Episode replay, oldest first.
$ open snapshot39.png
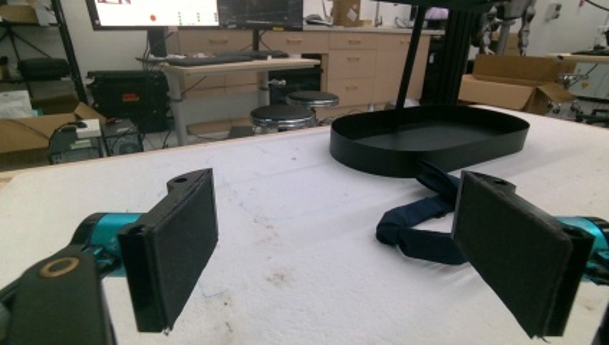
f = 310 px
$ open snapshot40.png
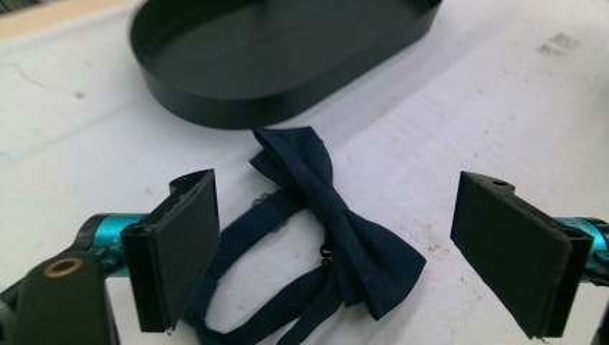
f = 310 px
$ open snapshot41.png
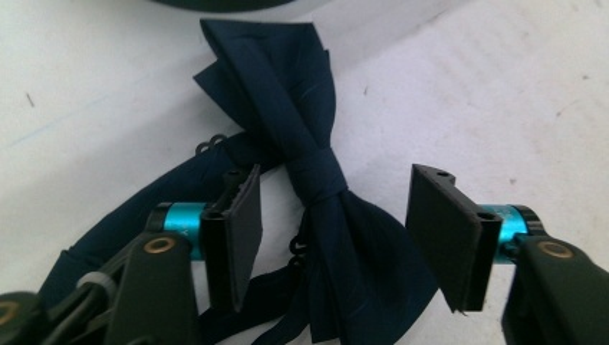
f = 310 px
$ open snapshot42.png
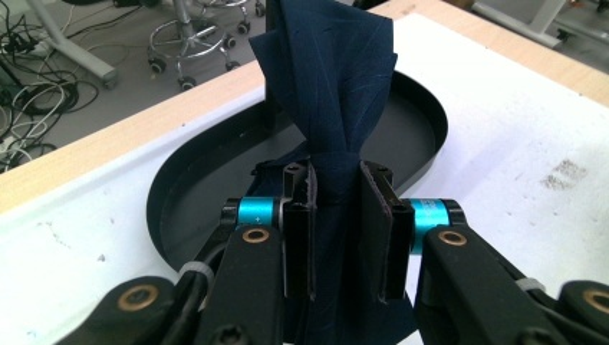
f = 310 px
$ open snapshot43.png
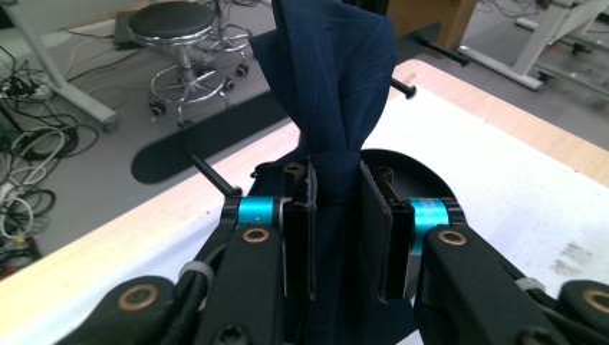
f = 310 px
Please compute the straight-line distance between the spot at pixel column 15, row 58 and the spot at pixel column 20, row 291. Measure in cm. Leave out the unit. 204.2
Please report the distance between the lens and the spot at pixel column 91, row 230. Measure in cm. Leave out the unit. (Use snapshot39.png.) 7.5
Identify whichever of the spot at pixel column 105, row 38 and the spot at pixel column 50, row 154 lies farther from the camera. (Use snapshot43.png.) spot at pixel column 105, row 38
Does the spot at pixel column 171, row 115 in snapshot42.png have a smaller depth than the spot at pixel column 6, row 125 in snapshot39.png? Yes
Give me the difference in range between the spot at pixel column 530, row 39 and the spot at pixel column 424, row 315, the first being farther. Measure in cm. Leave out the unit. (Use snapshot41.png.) 3.2
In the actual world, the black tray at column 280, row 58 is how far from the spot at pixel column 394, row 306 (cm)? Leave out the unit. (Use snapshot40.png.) 20.5
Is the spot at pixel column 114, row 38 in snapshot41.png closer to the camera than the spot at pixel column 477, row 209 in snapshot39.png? No
